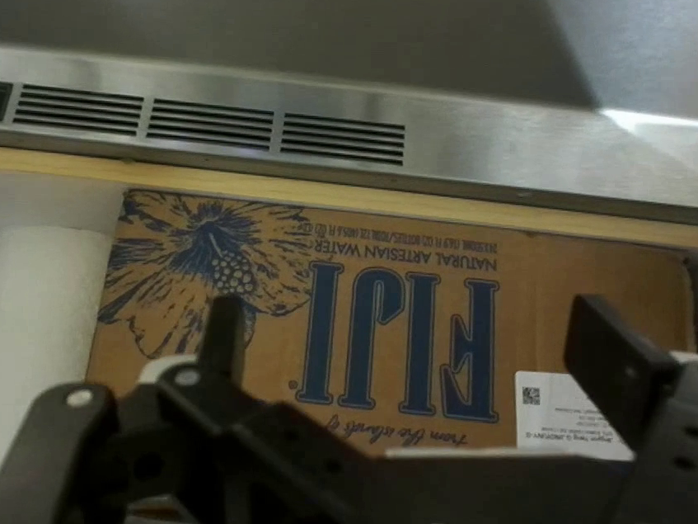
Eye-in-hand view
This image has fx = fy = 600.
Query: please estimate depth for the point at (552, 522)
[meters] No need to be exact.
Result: around 0.09 meters
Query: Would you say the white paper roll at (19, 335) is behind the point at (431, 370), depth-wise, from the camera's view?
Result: yes
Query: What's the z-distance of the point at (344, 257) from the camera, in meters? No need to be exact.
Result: around 0.41 meters
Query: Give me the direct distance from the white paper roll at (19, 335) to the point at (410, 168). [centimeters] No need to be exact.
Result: around 34 centimeters
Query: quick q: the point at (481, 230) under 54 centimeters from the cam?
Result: yes
